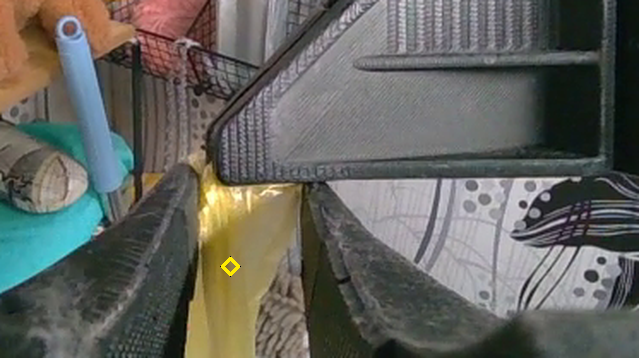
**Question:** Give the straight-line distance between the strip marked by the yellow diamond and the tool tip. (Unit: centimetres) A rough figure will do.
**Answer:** about 2 cm

